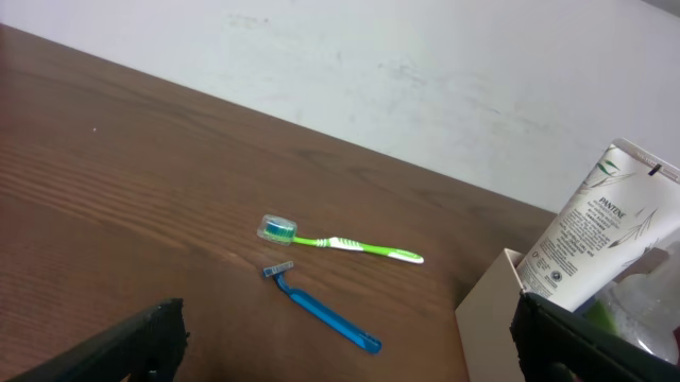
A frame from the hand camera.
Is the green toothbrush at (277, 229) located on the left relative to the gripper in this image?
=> yes
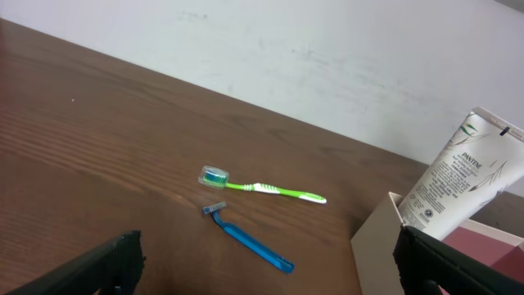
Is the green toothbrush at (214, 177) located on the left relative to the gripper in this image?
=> yes
